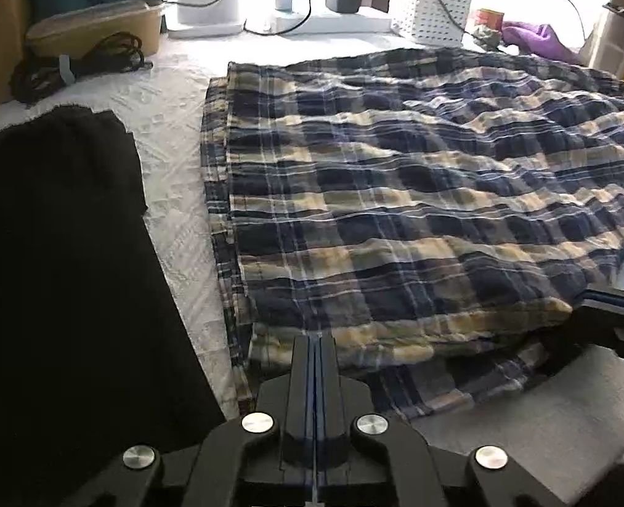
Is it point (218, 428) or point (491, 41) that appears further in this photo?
point (491, 41)

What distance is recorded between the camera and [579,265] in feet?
0.507

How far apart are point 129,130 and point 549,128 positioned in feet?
1.043

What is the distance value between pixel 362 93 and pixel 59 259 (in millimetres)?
223

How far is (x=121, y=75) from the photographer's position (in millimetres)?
306

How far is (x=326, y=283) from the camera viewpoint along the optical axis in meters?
0.151

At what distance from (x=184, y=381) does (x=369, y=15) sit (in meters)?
0.530

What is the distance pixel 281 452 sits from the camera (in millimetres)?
73

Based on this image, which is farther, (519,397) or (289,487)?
(519,397)

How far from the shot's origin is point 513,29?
507 millimetres

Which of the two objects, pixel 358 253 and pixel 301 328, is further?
pixel 358 253

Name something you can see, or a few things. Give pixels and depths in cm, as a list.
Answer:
- lidded container (96, 30): 28.8 cm
- white basket (432, 2): 40.5 cm
- white padded table (176, 246): 17.2 cm

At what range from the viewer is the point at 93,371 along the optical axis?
0.381 feet

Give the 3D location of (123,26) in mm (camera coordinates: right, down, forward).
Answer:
(-196, -235, 303)

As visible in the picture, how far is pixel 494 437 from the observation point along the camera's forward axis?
12.2 centimetres

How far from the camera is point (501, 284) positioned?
14.4cm

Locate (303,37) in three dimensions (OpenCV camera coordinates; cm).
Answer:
(-1.0, -27.2, 42.1)

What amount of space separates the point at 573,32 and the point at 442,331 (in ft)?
2.128
